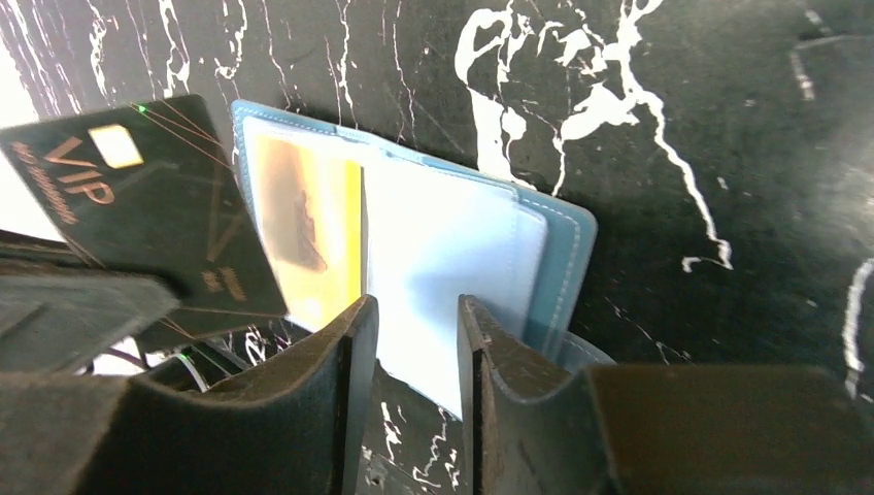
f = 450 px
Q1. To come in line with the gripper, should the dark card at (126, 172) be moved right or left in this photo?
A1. right

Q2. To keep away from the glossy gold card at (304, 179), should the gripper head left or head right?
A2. right

